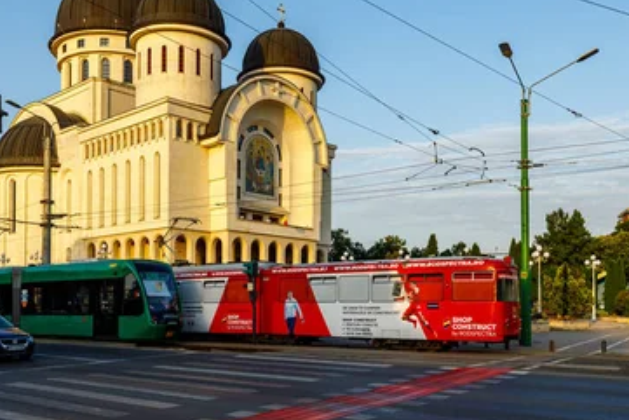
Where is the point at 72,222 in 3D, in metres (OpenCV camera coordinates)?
(-18.53, 0.91, 60.86)

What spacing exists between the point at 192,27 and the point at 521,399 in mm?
49145

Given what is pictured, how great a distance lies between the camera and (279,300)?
30.4 metres

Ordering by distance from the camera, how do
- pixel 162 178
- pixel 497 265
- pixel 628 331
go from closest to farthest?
pixel 497 265
pixel 628 331
pixel 162 178

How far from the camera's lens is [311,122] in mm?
62309

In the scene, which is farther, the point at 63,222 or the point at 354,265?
the point at 63,222

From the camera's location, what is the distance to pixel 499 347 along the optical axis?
2798 cm

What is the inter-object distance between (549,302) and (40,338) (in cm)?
3769

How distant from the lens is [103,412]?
12206mm

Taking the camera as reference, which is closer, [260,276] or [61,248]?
[260,276]

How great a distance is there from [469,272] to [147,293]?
11.1m

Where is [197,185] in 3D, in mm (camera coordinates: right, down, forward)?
(-8078, -1703, 54980)

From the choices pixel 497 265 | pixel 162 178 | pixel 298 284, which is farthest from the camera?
pixel 162 178

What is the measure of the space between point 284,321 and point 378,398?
16607 mm

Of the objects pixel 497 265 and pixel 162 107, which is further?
pixel 162 107

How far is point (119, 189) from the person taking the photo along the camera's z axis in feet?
187

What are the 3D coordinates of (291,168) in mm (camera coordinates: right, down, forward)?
(-1803, -3322, 62865)

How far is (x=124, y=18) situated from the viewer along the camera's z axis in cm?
6550

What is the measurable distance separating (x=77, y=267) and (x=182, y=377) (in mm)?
14390

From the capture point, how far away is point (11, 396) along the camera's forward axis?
14279 millimetres

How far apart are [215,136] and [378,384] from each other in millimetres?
40305

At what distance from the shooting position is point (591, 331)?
43.5 m

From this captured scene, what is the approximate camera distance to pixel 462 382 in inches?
645
